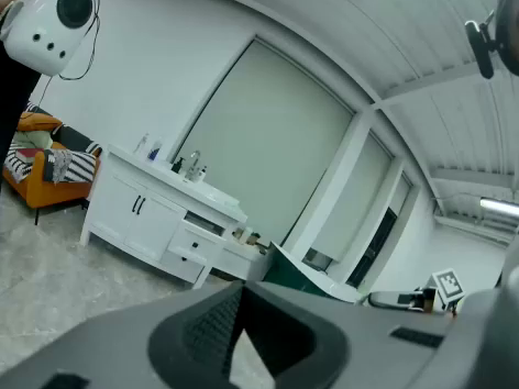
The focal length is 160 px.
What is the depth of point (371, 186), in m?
2.10
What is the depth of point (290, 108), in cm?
168.6
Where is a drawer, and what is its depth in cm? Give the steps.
Pixel: (191, 243)
Endpoints: (175, 234), (216, 254)
Span in pixels = √((216 - 175)² + (254 - 234)²) = 46 px
Actual span ≈ 27.3 cm
Distance = focal length × actual span / span in pixels = 160 × 27.3 / 46 = 95.0 cm
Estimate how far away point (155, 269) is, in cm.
123.1
